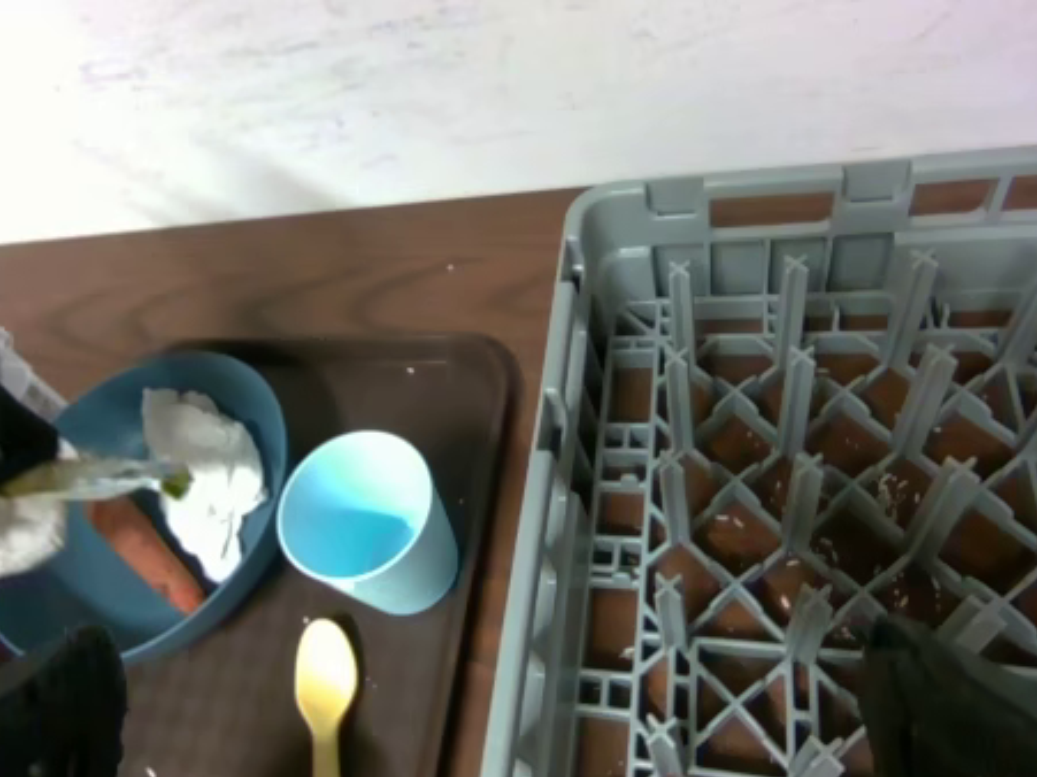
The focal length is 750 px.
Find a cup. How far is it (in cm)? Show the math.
Position in the image: (369, 539)
Opposite edges: (290, 476), (456, 556)
Size in the image = √((456 - 290)² + (556 - 476)²) = 184 px
True size ≈ 9.2 cm
Distance = focal length × true size / size in the image = 750 × 9.2 / 184 = 37.5 cm
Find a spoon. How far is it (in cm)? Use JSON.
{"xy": [327, 656], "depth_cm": 39.0}
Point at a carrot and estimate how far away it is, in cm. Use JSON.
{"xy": [118, 518], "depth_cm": 46.0}
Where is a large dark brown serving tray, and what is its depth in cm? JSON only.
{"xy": [415, 387], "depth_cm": 48.4}
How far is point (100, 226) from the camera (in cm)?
67.3
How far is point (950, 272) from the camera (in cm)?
38.5
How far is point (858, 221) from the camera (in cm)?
37.6
